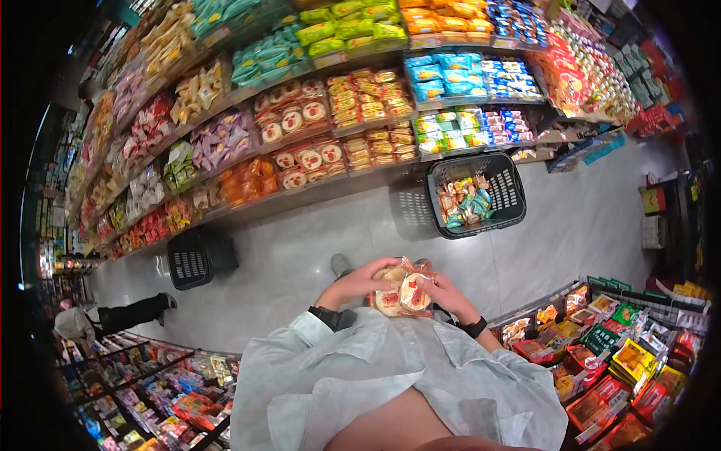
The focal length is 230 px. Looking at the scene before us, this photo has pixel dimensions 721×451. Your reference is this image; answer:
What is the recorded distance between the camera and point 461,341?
32.2 centimetres

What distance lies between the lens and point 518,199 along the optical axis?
3.349 feet

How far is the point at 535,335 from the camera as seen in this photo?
3.848ft

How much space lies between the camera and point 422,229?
1.53 meters

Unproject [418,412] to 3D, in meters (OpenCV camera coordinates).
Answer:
(0.051, 0.185, 0.177)

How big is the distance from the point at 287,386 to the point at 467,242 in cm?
146.2

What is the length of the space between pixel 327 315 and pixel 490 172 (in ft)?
4.08

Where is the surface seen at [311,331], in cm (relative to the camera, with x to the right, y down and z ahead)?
(-11.2, 19.7, 41.2)

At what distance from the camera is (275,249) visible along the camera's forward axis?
1598mm

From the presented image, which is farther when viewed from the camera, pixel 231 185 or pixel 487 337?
pixel 231 185

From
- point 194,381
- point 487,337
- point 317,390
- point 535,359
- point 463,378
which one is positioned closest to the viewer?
point 317,390

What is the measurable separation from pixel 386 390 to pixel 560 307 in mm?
1676

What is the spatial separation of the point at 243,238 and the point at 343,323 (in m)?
1.47

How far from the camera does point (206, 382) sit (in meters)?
1.21

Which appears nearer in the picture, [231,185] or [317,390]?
[317,390]

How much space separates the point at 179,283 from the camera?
1.27 meters

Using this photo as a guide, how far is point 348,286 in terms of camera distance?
464mm

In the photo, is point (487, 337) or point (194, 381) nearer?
point (487, 337)

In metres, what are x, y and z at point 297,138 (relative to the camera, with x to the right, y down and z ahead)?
(-0.257, -0.332, 0.759)

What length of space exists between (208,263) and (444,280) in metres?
1.36

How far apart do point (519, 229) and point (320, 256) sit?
1410mm

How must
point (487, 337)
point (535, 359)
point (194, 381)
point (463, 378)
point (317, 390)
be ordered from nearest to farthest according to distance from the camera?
point (317, 390) → point (463, 378) → point (487, 337) → point (535, 359) → point (194, 381)

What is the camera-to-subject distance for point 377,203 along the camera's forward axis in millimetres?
1500
